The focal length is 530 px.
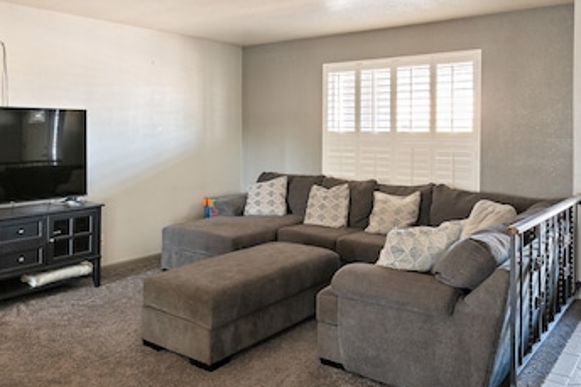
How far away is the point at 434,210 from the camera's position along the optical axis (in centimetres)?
511

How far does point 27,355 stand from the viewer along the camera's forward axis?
3.32 m

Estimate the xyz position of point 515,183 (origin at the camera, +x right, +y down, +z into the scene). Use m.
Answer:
(2.03, -0.11, 5.01)

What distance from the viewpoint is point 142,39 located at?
5.50 metres

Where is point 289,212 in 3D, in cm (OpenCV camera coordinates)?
(-2, 19, 600)

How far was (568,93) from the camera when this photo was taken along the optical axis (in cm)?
468

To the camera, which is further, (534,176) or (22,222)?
(534,176)

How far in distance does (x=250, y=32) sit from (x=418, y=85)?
1915 mm

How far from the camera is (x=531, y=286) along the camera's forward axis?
3037 mm

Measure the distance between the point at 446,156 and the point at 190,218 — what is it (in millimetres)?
2954

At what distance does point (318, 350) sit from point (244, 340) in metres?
0.46

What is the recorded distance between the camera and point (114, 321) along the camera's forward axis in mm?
3923

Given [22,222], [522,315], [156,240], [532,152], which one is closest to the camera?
[522,315]

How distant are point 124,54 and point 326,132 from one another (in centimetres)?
241

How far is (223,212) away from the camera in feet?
19.5

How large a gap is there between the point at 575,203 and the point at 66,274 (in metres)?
3.92

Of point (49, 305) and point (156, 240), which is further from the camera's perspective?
point (156, 240)

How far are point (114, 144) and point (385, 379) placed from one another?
357 centimetres

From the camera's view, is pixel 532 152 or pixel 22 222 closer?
pixel 22 222

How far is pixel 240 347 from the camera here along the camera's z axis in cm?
336

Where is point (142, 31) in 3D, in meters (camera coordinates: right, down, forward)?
(-1.60, -1.75, 5.50)

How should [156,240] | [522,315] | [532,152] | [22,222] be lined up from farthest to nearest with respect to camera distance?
1. [156,240]
2. [532,152]
3. [22,222]
4. [522,315]

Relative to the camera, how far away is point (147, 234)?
226 inches
